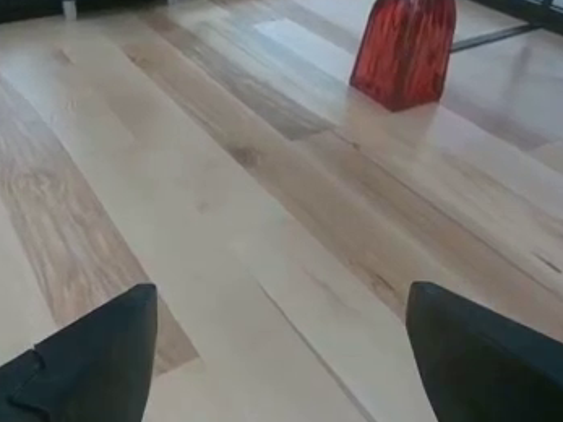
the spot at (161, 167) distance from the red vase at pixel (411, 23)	19.8 cm
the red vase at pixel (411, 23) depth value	36.8 cm
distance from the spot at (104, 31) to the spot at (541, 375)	47.4 cm
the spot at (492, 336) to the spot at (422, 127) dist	31.5 cm
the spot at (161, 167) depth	31.3 cm
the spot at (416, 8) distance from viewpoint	36.4 cm
